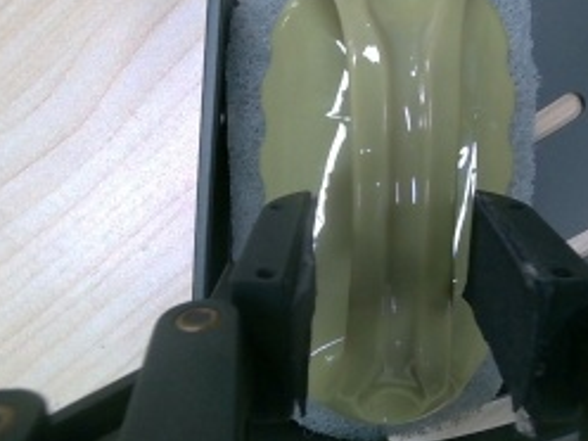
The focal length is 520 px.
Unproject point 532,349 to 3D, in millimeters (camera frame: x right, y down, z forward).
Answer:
(35, 19, 73)

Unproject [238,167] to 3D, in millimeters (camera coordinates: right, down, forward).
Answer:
(-12, -12, 120)

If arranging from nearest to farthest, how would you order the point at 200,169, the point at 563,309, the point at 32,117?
the point at 563,309, the point at 200,169, the point at 32,117

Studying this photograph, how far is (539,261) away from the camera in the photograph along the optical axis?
0.07 meters

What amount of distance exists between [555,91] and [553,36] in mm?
16

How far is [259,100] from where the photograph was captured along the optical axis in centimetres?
11.2

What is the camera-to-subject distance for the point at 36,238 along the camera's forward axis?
16.6 cm

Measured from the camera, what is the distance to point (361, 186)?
0.306 ft

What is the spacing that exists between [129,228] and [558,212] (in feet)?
0.44

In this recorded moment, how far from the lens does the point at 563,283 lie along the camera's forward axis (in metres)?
0.07

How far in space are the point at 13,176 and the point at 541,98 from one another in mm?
162

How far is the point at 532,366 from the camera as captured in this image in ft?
0.24

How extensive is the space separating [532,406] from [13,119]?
15.8cm

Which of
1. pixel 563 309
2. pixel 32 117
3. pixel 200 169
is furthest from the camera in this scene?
pixel 32 117

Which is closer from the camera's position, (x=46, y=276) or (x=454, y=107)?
(x=454, y=107)

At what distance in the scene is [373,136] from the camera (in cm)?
9.2

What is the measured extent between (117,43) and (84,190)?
0.04 metres

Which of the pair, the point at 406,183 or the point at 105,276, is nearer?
the point at 406,183

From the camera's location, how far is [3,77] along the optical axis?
15.8cm

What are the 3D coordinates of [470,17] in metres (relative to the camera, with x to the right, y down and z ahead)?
(0.034, -0.039, 0.096)

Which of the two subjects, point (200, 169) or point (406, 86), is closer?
point (406, 86)

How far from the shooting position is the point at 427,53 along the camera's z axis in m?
0.09

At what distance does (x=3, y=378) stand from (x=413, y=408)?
137 mm
